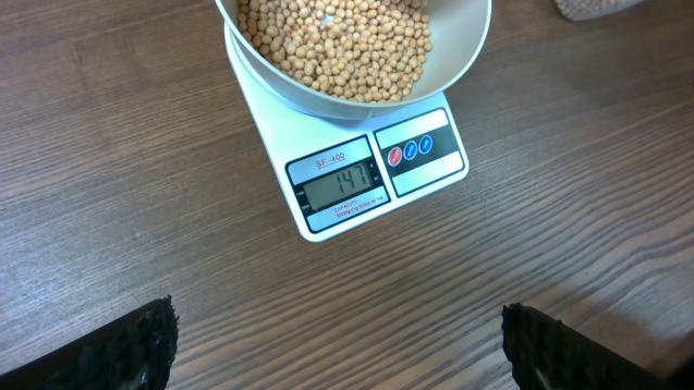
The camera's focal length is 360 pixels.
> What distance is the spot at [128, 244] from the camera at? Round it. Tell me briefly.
24 centimeters from the camera.
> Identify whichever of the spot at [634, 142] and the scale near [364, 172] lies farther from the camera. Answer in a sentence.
I'd go with the spot at [634, 142].
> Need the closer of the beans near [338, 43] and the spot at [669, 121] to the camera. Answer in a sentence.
The beans near [338, 43] sit closer.
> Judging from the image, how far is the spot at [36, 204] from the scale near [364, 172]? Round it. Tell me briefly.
Looks like 22 centimeters.
